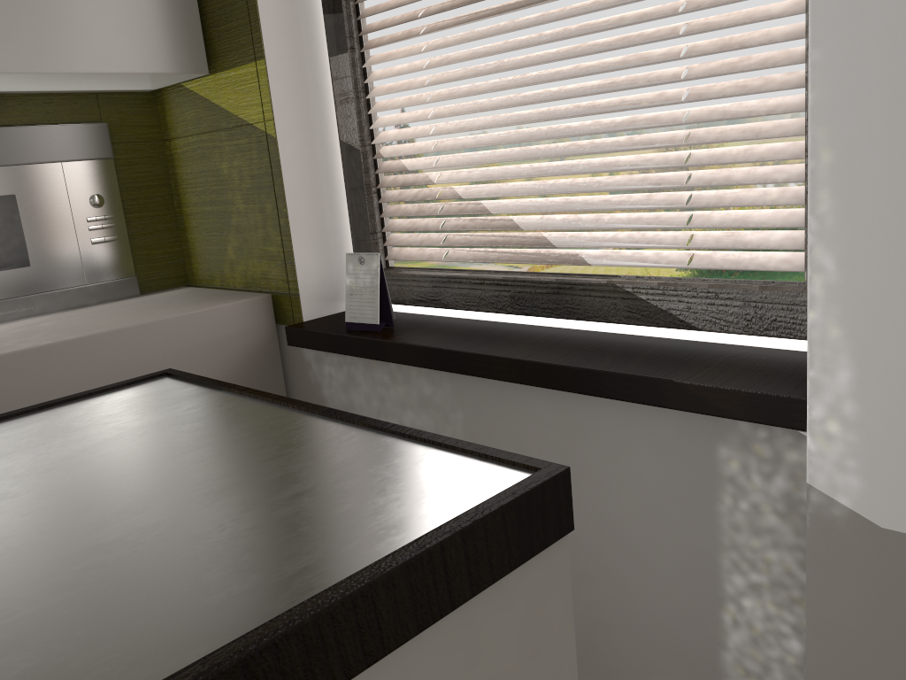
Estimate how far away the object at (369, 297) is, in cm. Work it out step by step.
Opposite edges: (370, 252), (370, 331)
Physical size ≈ 17.8 cm
Apparent size = 331 - 252 = 79 px
Focal length ≈ 780 px
Depth = focal length · physical size / apparent size = 780 · 17.8 / 79 = 175.7 cm
